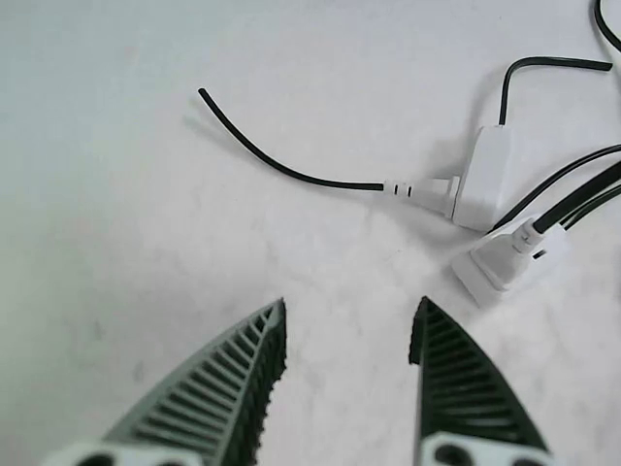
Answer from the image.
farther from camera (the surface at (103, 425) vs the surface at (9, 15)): The surface at (9, 15)
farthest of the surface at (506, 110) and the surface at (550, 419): The surface at (506, 110)
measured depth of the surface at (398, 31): 0.301 m
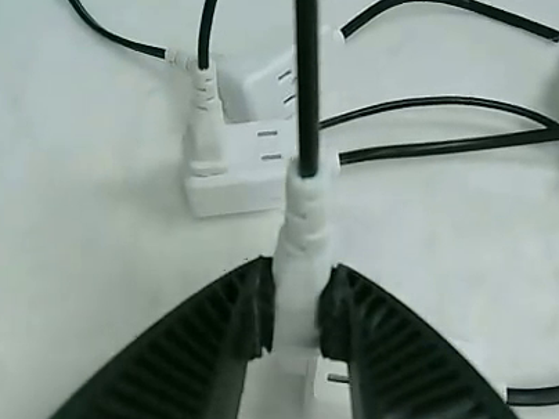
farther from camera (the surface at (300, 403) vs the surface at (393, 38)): The surface at (393, 38)
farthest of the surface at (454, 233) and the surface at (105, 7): The surface at (105, 7)
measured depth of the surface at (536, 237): 0.210 m
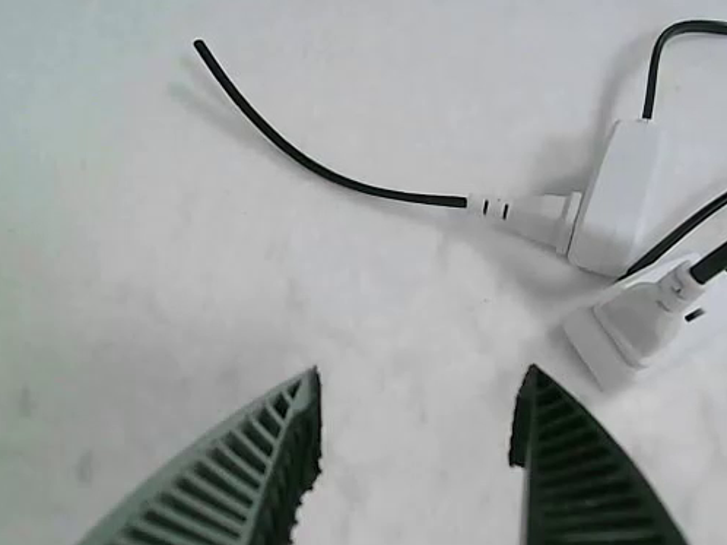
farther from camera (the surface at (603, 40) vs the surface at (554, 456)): The surface at (603, 40)
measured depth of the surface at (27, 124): 0.266 m
